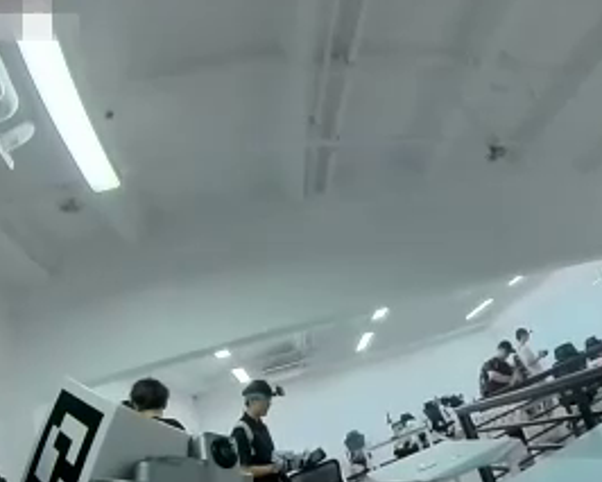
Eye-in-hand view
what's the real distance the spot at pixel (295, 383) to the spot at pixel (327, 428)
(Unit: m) 0.98 m
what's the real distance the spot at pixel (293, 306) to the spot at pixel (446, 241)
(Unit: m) 1.78 m
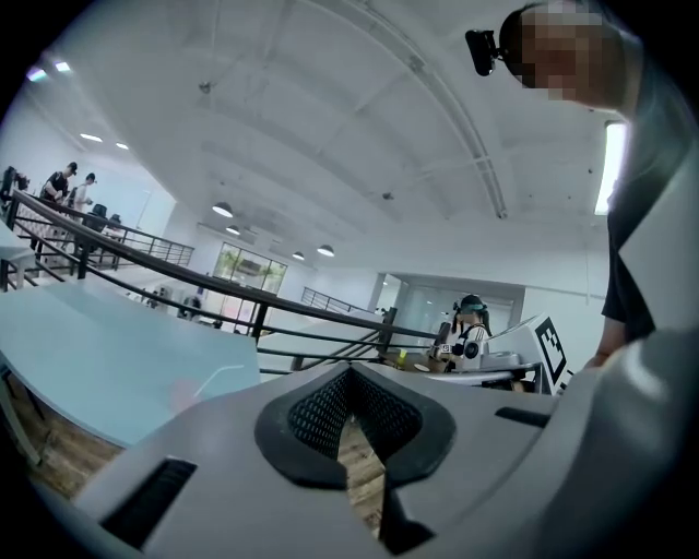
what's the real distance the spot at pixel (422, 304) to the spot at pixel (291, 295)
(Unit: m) 5.02 m
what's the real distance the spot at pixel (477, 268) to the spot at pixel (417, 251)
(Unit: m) 1.49 m
